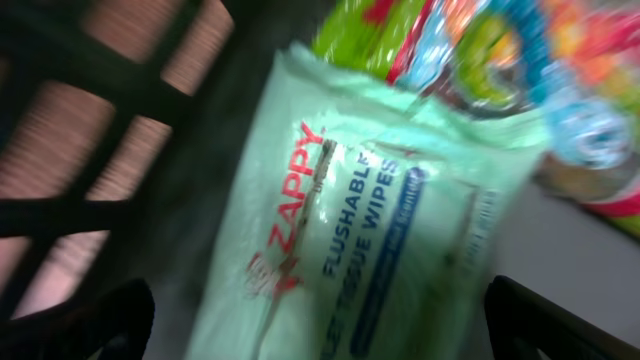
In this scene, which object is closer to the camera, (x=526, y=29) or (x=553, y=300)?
(x=526, y=29)

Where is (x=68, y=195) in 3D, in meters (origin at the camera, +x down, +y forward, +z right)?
(0.003, 0.074, -0.058)

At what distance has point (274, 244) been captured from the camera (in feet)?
0.28

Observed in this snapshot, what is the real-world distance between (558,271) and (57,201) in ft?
0.47

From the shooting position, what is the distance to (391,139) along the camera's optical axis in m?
0.08

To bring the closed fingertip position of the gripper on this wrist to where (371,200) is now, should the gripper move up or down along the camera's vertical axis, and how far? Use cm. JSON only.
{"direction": "up", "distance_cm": 2.9}

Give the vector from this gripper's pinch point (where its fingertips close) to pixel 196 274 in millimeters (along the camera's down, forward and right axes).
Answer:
(-2, 13, -41)

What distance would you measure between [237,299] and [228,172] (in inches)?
1.63

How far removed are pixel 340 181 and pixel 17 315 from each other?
0.09m

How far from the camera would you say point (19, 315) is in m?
0.08

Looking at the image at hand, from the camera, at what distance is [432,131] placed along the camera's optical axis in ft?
0.27

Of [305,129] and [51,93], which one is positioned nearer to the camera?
[51,93]

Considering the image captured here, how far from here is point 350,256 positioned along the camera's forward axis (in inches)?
3.18

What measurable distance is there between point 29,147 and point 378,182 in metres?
0.07

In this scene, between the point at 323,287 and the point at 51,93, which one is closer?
the point at 51,93

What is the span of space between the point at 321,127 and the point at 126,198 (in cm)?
5.9

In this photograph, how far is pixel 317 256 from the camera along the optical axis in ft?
0.27

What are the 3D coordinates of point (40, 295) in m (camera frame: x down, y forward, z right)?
(0.030, 0.084, -0.073)

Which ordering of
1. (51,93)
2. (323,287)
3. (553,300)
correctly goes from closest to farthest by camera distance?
(51,93), (323,287), (553,300)

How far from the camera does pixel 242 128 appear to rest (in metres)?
0.10

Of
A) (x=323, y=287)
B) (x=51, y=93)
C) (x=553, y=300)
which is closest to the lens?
(x=51, y=93)

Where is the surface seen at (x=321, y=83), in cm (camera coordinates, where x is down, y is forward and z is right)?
(-2.6, 8.8, 0.0)

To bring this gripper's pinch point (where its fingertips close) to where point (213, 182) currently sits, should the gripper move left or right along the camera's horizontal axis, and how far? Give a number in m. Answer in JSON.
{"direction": "left", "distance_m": 0.034}

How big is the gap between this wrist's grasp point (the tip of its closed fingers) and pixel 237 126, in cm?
5.8

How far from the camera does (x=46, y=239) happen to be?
2.97 inches

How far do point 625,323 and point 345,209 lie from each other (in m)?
0.10

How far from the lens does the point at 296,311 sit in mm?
82
